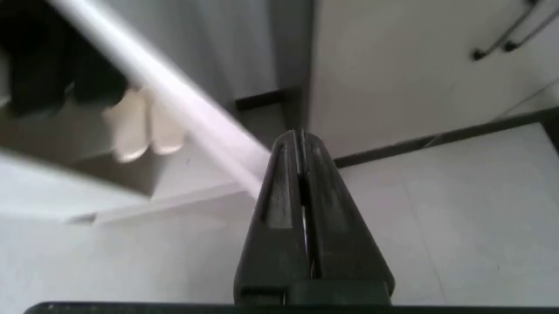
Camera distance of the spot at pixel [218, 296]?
About 95 centimeters
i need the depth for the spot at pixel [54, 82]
About 38 centimeters
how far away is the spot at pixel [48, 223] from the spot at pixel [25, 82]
About 87 centimeters
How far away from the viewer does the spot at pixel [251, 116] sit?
About 111 centimeters
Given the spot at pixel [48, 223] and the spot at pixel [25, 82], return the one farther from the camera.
The spot at pixel [48, 223]
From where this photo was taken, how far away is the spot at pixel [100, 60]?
About 40 centimeters
